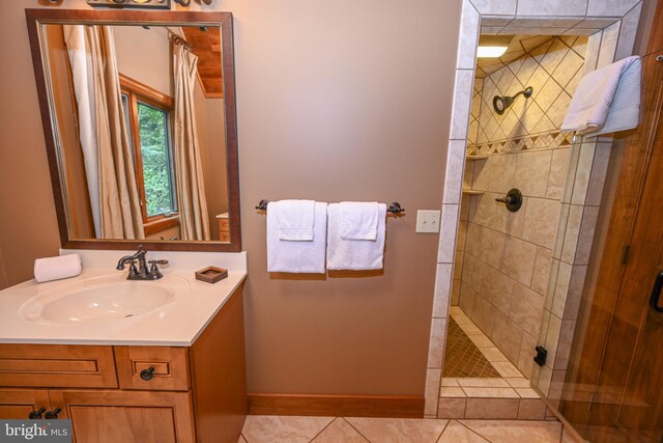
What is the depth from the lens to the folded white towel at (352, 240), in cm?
126.6
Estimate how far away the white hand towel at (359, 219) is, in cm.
123.1
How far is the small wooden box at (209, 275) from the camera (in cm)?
122.9
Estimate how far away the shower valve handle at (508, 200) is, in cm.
184.7
